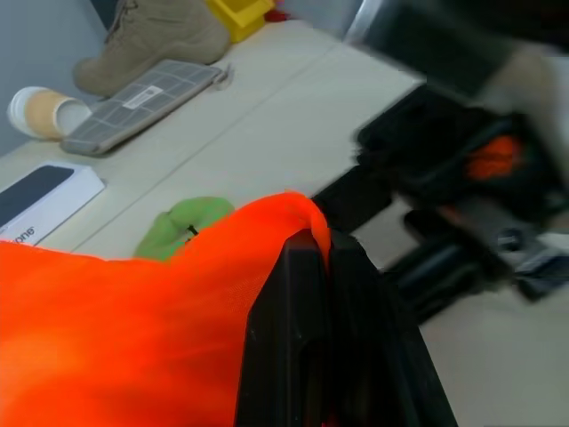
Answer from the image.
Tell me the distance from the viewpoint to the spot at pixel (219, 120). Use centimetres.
37.9 centimetres

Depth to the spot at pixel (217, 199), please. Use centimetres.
24.1 centimetres

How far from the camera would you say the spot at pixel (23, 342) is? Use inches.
6.0 inches

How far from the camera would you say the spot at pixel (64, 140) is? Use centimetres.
44.3 centimetres

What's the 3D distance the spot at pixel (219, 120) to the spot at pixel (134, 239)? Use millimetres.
176 millimetres

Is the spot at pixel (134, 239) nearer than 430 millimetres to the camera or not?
yep

